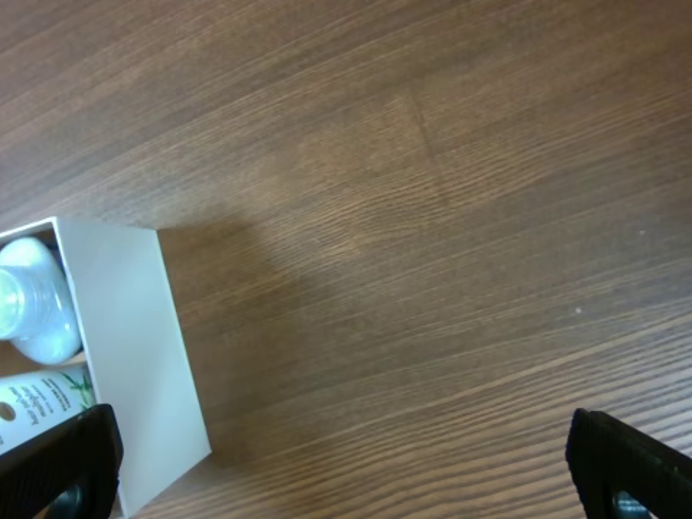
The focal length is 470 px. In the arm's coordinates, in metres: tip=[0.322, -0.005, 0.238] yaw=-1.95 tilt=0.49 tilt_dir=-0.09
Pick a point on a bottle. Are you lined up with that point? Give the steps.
Bottle: pixel (9, 304)
Where the gripper would land: (410, 319)
Gap right in the image ≈ -0.215 m
Gap up in the image ≈ 0.015 m
Image right, in the arm's axes = (cos(yaw), sin(yaw)) = (cos(-1.95), sin(-1.95)) = (-0.370, -0.929)
Image up, in the arm's axes = (-sin(yaw), cos(yaw)) = (0.929, -0.370)
Move = gap right × image right + gap up × image up = -0.215 × (-0.370, -0.929) + 0.015 × (0.929, -0.370) = (0.093, 0.194) m
New position = tip + move = (0.322, -0.005) + (0.093, 0.194) = (0.415, 0.189) m
Distance to move = √(0.093² + 0.194²) = 0.215 m
Lined up (within 0.02 m)? 0.215 ≥ 0.02, so no
